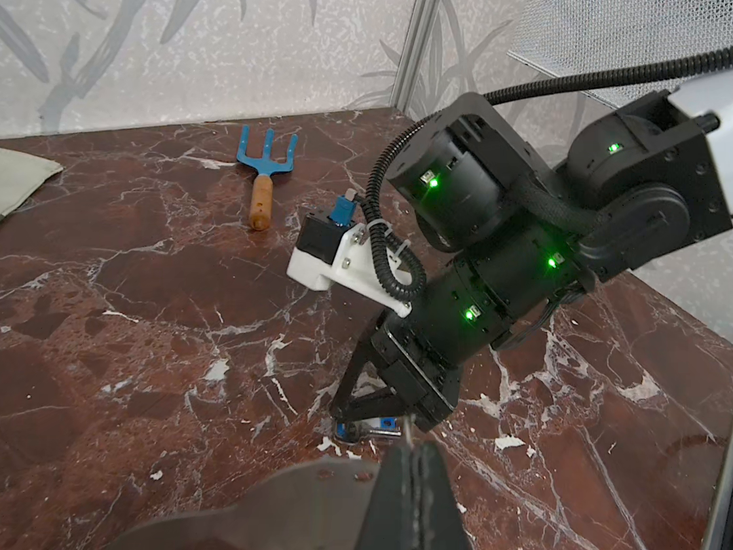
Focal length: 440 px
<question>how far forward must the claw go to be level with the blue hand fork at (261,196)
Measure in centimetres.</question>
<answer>39.4</answer>
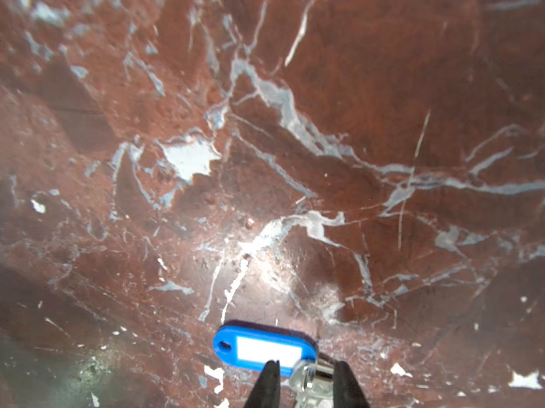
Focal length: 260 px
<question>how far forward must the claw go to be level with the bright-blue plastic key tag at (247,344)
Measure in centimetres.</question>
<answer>2.0</answer>
